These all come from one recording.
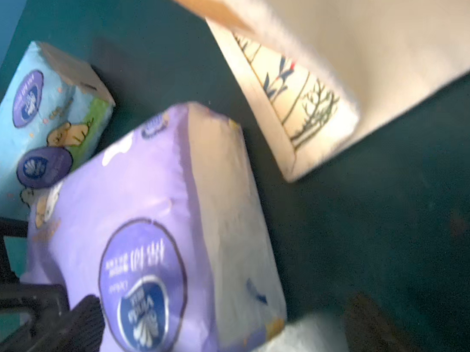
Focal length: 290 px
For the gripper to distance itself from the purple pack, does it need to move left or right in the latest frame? right
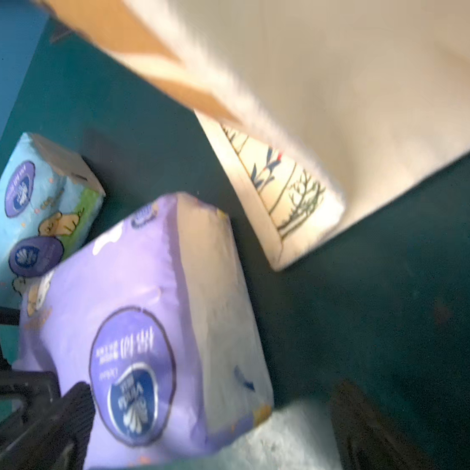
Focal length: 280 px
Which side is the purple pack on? left
